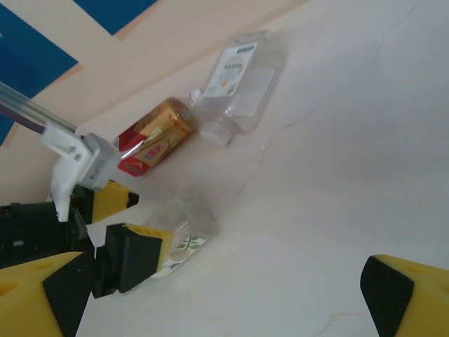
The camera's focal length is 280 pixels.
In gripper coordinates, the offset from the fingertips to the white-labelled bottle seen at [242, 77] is two centimetres right, two centimetres up and thirty centimetres forward.
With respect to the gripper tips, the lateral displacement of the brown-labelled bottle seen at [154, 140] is eleven centimetres left.
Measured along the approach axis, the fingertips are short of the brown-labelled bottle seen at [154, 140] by thirty-two centimetres.
